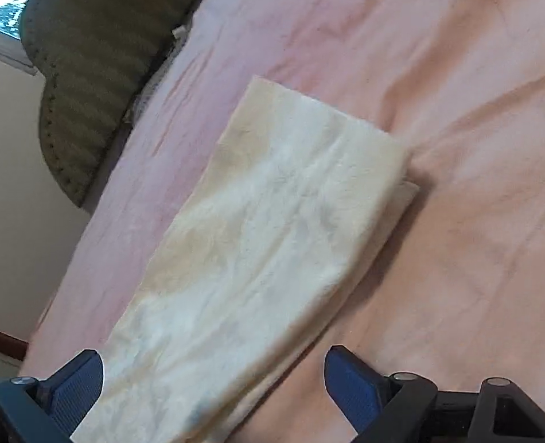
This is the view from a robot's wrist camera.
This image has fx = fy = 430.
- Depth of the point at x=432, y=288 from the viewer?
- Roughly 12.6 cm from the viewpoint.
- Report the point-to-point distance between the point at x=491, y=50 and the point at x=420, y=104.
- That's roughly 3.8 cm.
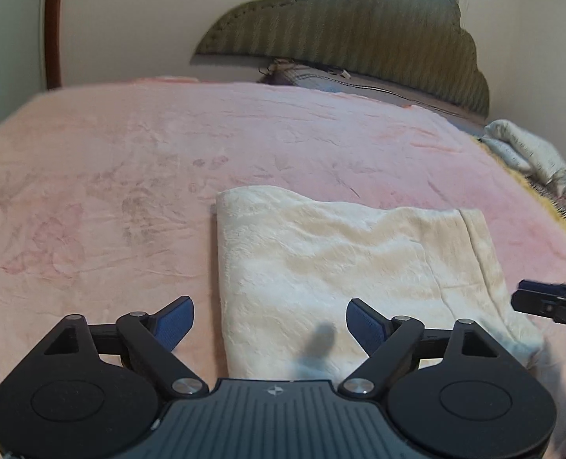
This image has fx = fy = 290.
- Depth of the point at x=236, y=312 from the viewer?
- Roughly 17.0 cm from the viewpoint.
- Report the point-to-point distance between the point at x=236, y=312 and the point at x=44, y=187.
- That's roughly 27.0 cm.
